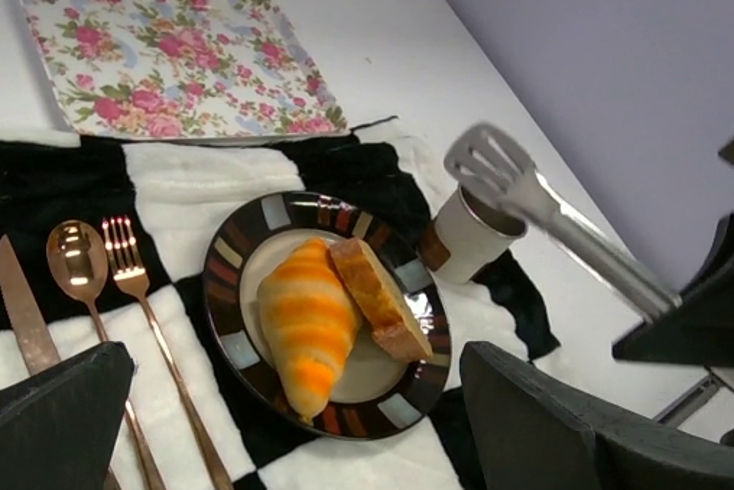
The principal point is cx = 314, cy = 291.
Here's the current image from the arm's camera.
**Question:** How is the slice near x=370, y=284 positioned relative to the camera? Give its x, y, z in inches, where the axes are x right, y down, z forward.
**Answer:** [1.6, -0.2, 16.1]

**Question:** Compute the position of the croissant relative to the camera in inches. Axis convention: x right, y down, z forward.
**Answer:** [-0.2, 0.7, 15.7]

